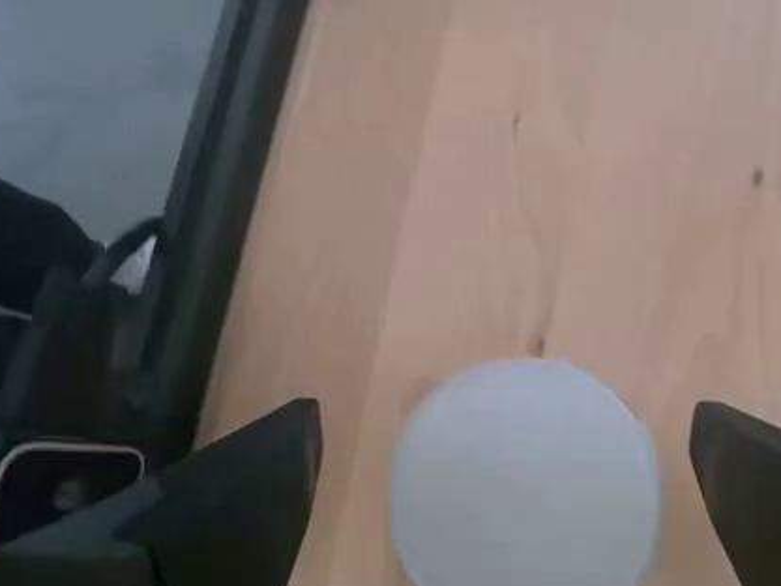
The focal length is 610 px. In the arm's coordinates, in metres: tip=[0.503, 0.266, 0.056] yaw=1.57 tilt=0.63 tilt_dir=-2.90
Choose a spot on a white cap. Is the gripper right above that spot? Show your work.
White cap: at (529, 497)
Going straight down, the gripper lands at: (509, 436)
Offset right in the image ~ 0.004 m
Offset up in the image ~ -0.010 m
Image right, in the arm's axes = (cos(yaw), sin(yaw)) = (cos(1.57), sin(1.57)) = (0.001, 1.000)
Image up, in the arm's axes = (-sin(yaw), cos(yaw)) = (-1.000, 0.001)
Move = offset right * image right + offset up * image up = 0.004 * (0.001, 1.000) + (-0.010) * (-1.000, 0.001) = (0.010, 0.004) m
Target = tip + move = (0.503, 0.266) + (0.010, 0.004) = (0.513, 0.270) m
Length of the move = sqrt(0.010**2 + 0.004**2) = 0.011 m
Lined up (within 0.02 m)? 0.011 < 0.02, so yes
